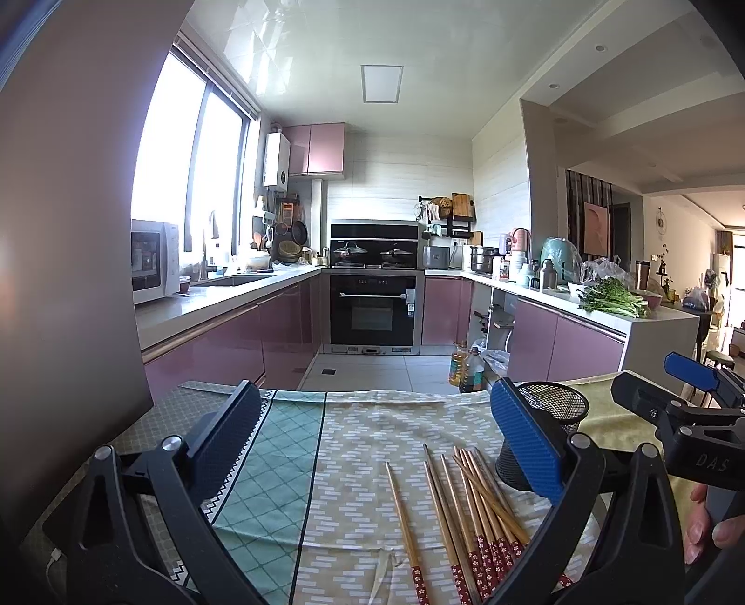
Judging by the image, how wide do you think the oven @ (373,309) is in meters?
Roughly 0.87m
i need the depth for the chopstick @ (409,545)
Use meters.
Roughly 0.17m
What depth would a depth sensor at the camera report for the oven @ (373,309) in meters?
Roughly 2.51m
